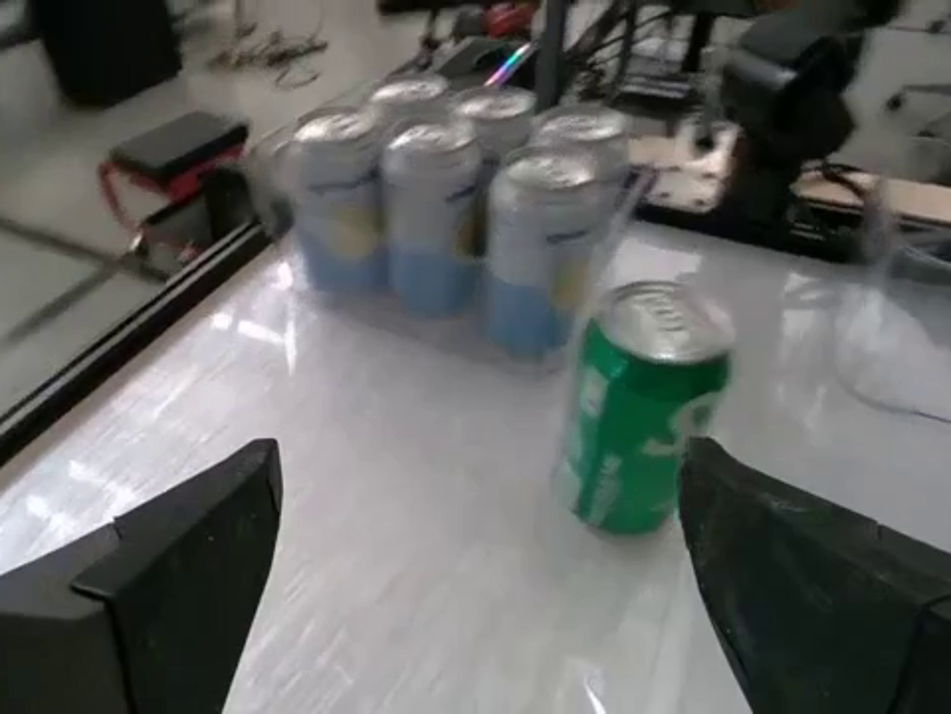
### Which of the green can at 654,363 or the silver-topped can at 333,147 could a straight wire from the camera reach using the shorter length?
the green can

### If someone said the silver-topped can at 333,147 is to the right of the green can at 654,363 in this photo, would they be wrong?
yes

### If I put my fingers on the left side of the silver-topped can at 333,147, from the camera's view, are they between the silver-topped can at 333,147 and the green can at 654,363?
no

